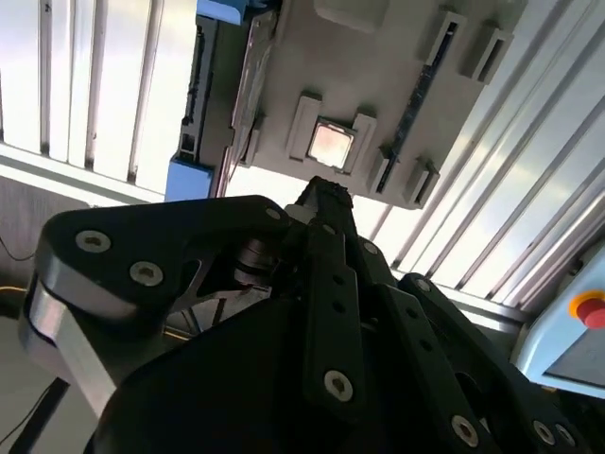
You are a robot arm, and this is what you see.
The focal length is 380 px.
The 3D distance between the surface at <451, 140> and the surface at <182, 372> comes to 312mm.
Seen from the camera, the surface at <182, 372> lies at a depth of 62mm.
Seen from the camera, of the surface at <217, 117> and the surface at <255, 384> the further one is the surface at <217, 117>.
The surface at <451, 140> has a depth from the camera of 319mm.
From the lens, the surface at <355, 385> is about 66mm away.
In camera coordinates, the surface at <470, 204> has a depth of 360mm.
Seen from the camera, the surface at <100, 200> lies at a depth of 367mm.
